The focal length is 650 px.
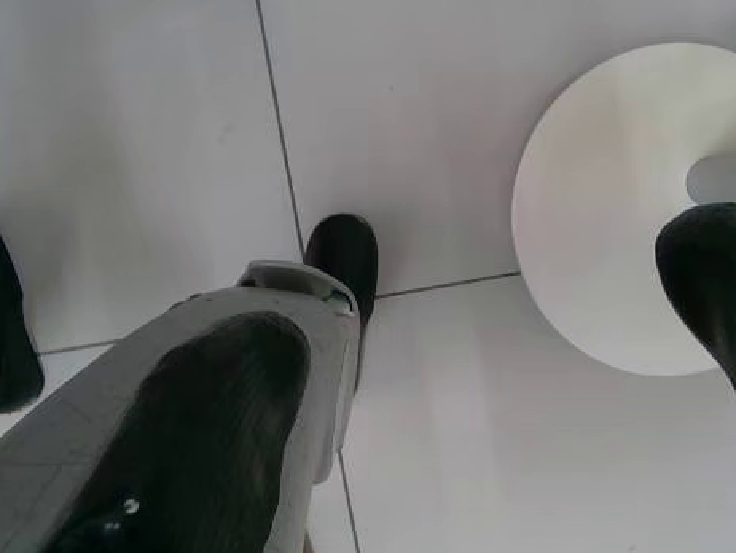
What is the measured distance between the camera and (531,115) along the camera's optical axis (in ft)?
1.948

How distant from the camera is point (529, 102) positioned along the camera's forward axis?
593 millimetres

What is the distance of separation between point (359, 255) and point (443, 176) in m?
0.110

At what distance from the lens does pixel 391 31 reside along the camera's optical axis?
1.948 ft

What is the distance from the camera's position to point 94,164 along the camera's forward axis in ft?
1.977

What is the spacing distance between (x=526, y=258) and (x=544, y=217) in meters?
0.042

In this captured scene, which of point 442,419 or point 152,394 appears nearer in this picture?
point 152,394

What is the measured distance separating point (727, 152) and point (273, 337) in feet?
1.990

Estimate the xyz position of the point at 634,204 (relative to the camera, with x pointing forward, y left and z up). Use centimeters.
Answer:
(57.7, -24.7, 6.6)

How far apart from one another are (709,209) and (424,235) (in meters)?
0.519

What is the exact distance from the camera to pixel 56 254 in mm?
611

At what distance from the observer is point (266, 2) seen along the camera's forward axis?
59.2 cm

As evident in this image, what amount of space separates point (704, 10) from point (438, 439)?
19.22 inches

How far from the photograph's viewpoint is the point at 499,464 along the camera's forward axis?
0.644 metres

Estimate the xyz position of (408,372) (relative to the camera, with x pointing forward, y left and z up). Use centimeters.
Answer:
(62.9, -4.0, -9.2)

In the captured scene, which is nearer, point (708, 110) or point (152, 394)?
point (152, 394)

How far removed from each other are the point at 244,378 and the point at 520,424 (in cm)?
59.9

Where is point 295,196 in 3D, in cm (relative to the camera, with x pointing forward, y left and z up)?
(60.8, 6.7, 7.5)

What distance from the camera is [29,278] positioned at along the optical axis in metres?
0.616

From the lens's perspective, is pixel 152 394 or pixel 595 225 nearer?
pixel 152 394

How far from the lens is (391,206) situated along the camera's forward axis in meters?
0.609
